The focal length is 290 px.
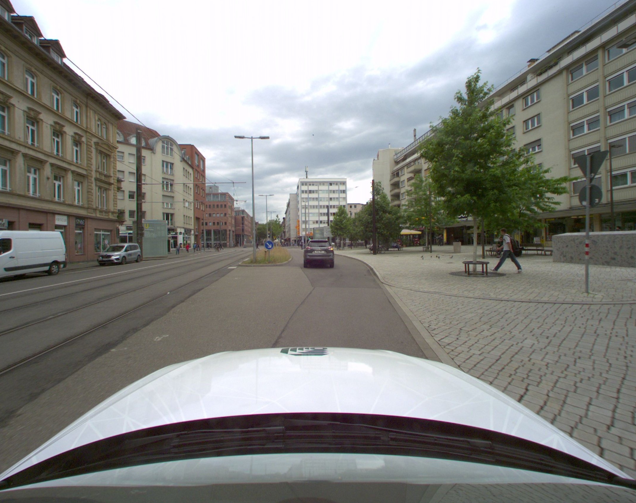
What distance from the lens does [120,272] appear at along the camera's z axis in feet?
50.3

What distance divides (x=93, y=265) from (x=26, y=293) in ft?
51.6

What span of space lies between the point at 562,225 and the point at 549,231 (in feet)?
4.48

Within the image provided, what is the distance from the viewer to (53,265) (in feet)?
49.3

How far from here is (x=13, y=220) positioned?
17.5m

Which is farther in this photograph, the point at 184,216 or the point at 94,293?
the point at 184,216

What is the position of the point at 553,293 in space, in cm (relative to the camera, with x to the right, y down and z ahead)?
(607, 106, 791)

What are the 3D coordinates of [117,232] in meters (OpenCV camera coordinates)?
(-18.76, -1.74, 25.45)

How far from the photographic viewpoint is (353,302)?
7.13 m

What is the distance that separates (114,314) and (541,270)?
50.0 feet

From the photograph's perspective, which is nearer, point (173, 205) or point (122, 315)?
point (122, 315)

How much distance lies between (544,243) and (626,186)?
11.4 metres

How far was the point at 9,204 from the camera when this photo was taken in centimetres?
1690

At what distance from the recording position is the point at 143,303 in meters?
7.04

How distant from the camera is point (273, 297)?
7.74 m

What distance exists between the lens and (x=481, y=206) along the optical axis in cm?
1178

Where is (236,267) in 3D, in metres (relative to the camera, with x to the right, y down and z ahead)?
(-5.09, 0.95, 17.41)

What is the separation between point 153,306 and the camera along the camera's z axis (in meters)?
6.63

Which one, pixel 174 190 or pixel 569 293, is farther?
pixel 174 190

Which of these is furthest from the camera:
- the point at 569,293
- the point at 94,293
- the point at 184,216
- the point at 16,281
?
the point at 184,216

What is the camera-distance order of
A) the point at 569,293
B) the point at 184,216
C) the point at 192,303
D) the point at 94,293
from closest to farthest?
the point at 192,303 → the point at 569,293 → the point at 94,293 → the point at 184,216

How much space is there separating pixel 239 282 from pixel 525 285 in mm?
9214

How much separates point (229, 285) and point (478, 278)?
8.90 metres
